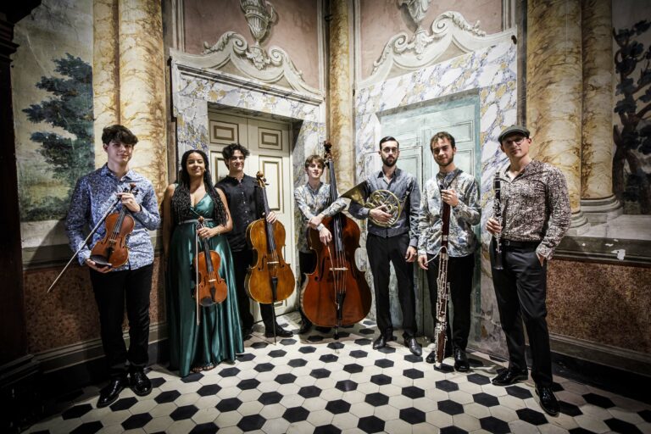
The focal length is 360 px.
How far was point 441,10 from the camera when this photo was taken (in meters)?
3.41

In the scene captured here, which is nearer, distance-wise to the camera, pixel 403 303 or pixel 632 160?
pixel 632 160

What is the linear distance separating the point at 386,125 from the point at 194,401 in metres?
3.11

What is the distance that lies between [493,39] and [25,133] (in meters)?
3.65

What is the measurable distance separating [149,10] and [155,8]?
0.07 m

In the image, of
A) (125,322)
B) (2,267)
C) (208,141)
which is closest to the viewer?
(2,267)

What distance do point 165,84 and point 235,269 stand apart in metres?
1.76

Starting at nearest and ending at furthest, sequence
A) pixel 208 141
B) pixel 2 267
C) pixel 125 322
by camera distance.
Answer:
pixel 2 267 → pixel 125 322 → pixel 208 141

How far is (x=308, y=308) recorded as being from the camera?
3166 mm

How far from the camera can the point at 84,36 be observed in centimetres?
271

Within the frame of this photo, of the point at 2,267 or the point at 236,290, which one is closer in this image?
the point at 2,267

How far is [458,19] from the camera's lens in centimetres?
326

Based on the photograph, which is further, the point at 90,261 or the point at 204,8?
the point at 204,8

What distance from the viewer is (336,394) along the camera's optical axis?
2.49 m

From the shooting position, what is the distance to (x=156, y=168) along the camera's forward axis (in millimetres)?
2988

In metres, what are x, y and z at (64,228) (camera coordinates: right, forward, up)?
(-1.91, 2.62, -0.08)

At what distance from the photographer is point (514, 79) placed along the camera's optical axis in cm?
290

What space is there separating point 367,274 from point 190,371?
2.05m

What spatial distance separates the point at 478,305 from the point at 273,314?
6.06 ft

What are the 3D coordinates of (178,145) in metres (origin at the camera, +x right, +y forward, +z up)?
(-1.32, 3.20, 0.64)

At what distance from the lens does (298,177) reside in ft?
14.1

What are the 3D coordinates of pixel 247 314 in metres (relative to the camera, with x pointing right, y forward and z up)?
(-0.77, 3.49, -0.96)

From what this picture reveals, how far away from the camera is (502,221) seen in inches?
95.9
